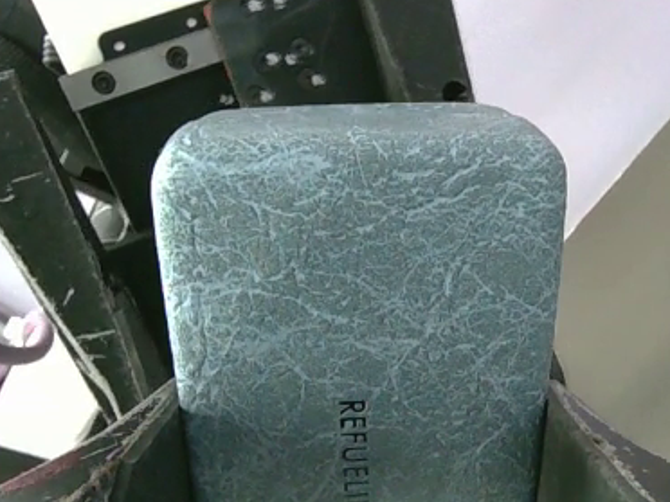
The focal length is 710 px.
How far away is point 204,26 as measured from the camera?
0.642ft

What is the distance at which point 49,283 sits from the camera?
17.2 centimetres

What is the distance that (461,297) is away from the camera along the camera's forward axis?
111mm

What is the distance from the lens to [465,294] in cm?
11.0

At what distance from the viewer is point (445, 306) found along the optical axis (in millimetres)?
111

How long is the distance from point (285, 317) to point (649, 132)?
752 millimetres

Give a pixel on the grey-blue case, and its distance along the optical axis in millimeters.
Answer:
(357, 346), 112 millimeters

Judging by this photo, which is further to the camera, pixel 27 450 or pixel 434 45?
pixel 27 450

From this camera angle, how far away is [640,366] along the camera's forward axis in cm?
57.7

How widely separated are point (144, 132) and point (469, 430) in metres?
0.13

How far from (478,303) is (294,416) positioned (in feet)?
0.12

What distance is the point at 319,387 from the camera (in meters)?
0.11

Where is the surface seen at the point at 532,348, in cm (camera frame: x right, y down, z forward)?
(3.3, 1.6, 11.5)

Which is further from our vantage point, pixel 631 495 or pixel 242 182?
pixel 242 182

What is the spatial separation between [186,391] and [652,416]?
20.56 inches

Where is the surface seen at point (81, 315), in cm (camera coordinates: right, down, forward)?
(-6.0, 1.6, 17.1)

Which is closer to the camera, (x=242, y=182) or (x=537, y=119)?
(x=242, y=182)

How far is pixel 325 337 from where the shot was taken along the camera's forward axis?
0.11 m
